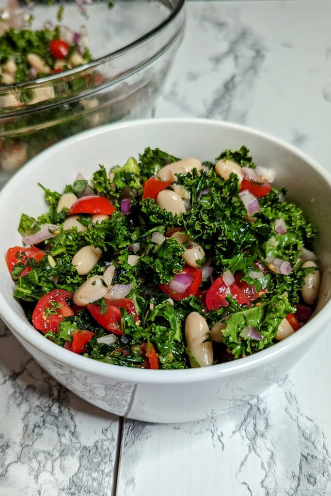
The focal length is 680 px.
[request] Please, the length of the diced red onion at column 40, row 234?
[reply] 1.5cm.
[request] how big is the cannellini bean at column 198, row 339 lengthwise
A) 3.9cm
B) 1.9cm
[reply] B
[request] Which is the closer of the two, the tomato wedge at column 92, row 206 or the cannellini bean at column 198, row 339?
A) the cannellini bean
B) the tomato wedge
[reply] A
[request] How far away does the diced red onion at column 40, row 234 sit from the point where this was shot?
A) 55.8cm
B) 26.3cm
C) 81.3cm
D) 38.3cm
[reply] B
